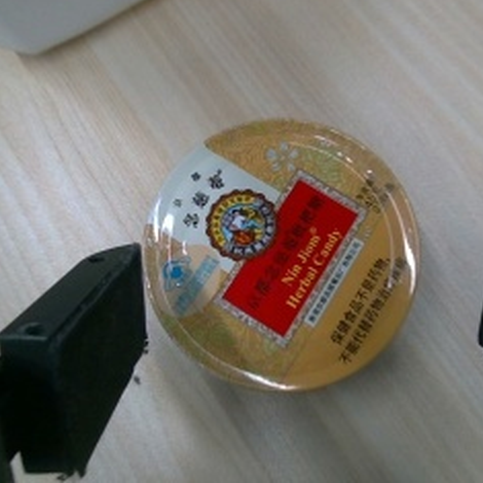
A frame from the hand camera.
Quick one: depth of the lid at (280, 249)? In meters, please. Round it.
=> 0.11 m.
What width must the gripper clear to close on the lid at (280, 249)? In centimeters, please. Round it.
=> 7 cm.
